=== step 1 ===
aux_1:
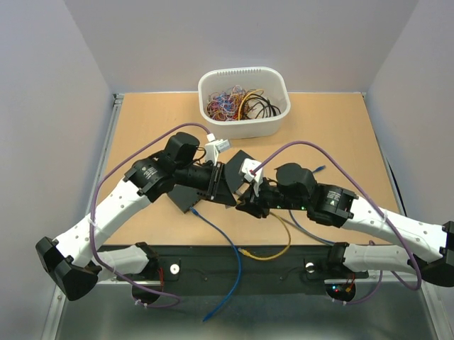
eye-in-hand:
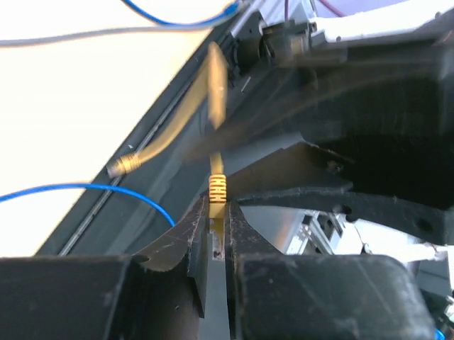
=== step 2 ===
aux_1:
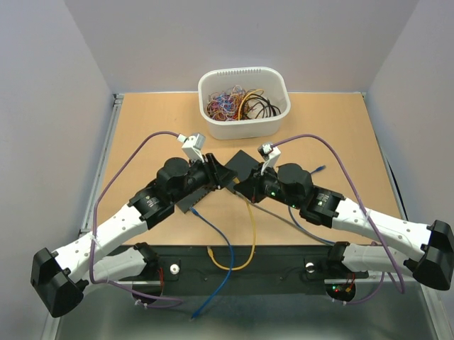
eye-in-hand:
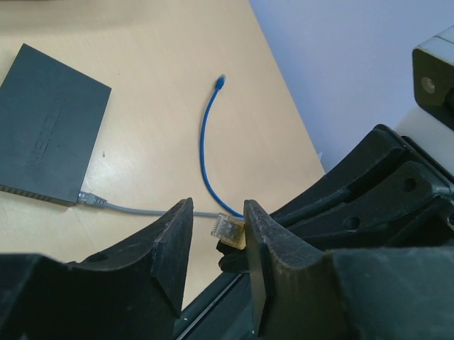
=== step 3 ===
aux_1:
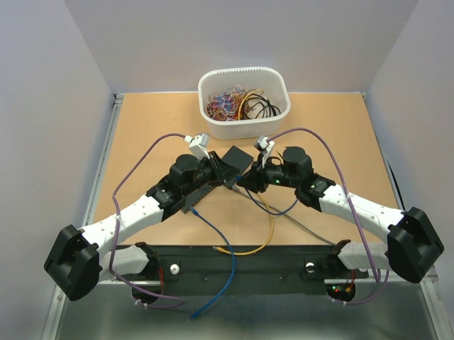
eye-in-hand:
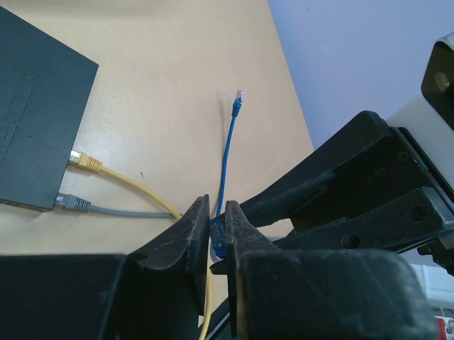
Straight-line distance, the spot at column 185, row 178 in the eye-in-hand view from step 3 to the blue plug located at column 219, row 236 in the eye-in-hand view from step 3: 9 inches.
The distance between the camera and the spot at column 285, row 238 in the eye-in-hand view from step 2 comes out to 4 inches.
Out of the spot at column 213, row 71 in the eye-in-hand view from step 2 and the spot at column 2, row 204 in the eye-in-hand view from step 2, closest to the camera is the spot at column 2, row 204 in the eye-in-hand view from step 2.
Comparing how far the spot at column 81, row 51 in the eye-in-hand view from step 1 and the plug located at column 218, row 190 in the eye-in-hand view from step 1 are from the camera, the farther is the spot at column 81, row 51 in the eye-in-hand view from step 1.
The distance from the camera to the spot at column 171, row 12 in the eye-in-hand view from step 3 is 17 inches.
